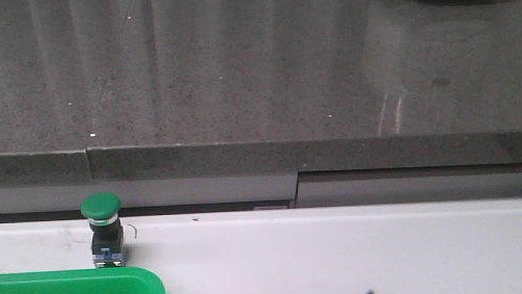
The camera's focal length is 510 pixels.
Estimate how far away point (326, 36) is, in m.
0.76
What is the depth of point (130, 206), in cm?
59.6
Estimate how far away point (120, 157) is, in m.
0.54
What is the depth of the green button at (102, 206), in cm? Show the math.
Real size ≈ 3.6 cm
Edges: (81, 206), (119, 206)
Size in pixels = 119 - 81 = 38 px
Depth = focal length * real size / size in pixels = 510 * 3.6 / 38 = 48.3 cm
